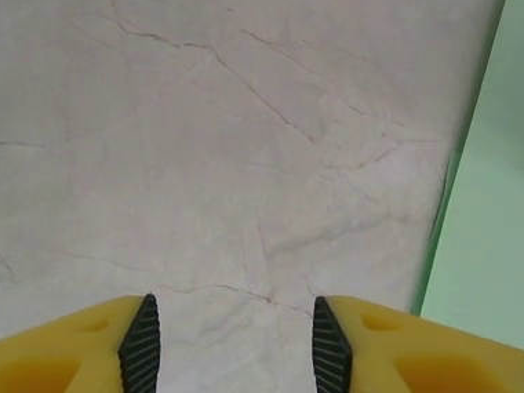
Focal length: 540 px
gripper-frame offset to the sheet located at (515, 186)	Right: 0.15 m, down: 0.08 m, forward: 0.17 m.
